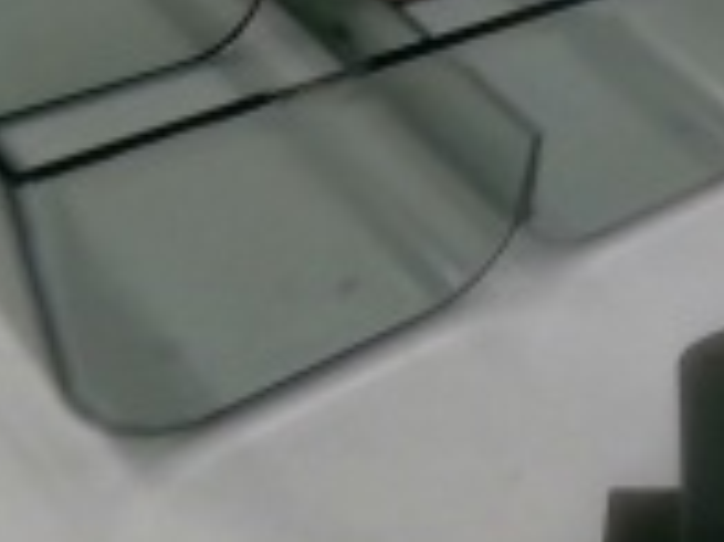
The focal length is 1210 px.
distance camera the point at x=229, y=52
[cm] 19.7 cm.
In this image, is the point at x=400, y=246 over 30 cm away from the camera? No.
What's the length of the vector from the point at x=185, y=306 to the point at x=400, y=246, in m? 0.028 m.
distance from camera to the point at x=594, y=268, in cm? 17.0 cm.
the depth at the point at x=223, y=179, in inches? 4.9 in.
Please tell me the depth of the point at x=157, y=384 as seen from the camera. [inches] 5.5 in.
